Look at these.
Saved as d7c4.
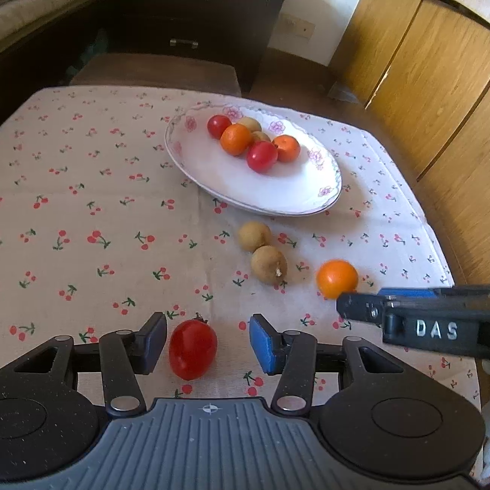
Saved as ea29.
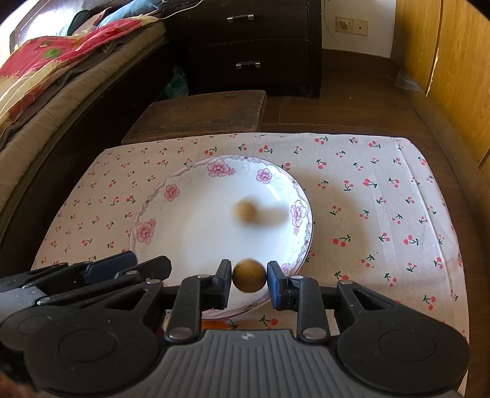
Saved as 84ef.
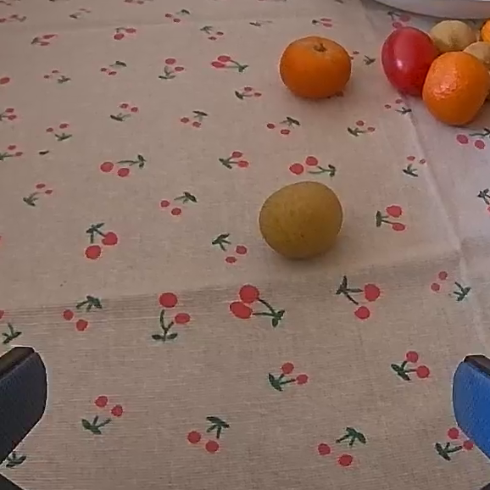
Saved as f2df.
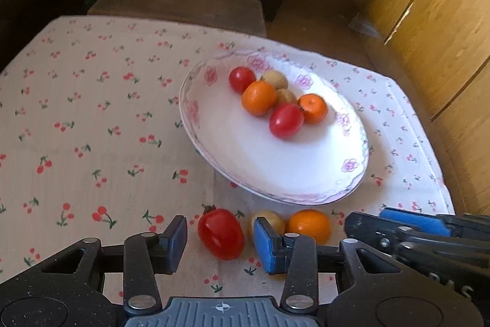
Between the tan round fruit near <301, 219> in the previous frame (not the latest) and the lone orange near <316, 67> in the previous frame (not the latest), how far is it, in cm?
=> 9.9
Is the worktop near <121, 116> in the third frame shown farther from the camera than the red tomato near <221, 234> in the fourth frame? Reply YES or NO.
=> YES
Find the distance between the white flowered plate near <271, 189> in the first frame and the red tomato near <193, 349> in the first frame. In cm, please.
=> 18.5
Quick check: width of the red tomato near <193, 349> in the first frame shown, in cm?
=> 2.8
